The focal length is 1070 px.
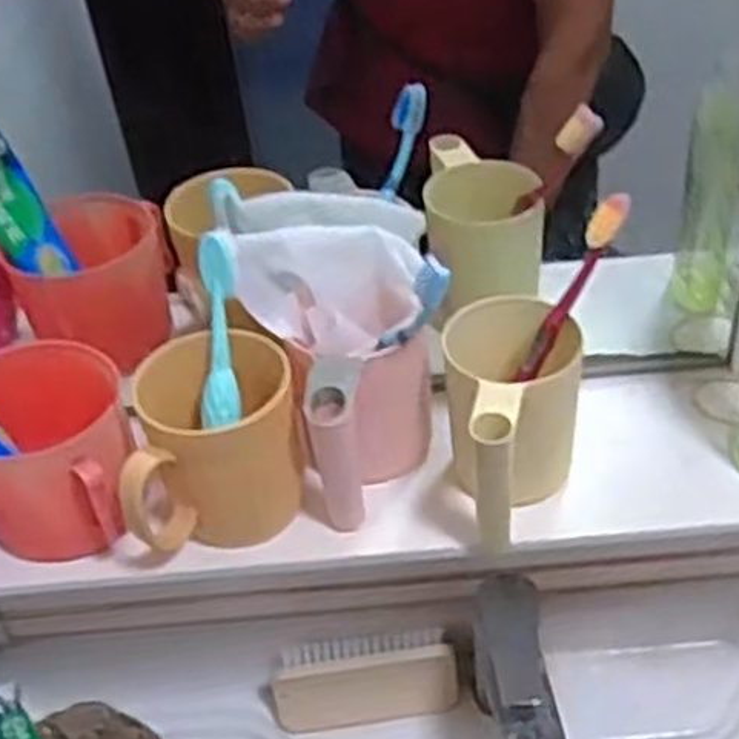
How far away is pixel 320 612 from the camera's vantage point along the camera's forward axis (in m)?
0.80

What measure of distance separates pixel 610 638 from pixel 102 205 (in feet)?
1.67

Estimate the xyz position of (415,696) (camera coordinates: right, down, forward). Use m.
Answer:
(0.037, 0.257, 0.821)

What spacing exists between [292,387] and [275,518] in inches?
3.28

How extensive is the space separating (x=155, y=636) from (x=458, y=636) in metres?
0.24

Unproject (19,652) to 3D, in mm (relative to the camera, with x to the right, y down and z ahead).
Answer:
(-275, 225, 854)

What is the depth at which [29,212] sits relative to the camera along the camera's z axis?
2.399ft

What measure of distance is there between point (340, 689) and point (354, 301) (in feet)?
1.15

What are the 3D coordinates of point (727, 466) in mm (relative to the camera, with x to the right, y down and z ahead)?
(216, 59, 630)

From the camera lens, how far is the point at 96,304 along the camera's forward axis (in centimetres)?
69.8

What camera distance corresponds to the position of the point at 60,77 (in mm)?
1254

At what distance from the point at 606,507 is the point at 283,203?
0.26 m

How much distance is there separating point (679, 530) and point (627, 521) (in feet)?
0.10

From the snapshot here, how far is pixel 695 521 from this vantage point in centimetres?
61.2

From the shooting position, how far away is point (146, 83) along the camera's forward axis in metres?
1.90

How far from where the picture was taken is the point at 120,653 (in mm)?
861

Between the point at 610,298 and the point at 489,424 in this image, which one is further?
the point at 610,298

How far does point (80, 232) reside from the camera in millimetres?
767

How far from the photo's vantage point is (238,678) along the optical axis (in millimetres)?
846

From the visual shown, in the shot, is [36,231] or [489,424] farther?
[36,231]
